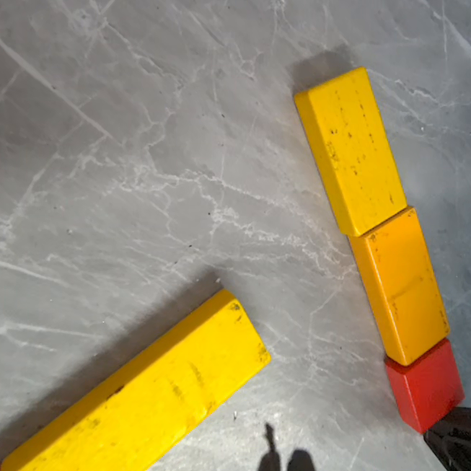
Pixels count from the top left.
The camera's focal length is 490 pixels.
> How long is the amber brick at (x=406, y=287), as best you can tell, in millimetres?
61
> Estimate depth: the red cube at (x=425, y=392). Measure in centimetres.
22.4
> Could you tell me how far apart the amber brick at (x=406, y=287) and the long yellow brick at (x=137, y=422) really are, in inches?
4.7
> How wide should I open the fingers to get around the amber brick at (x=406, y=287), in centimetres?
3.2
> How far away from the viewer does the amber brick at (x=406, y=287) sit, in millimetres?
212
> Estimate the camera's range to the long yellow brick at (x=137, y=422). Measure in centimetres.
16.7
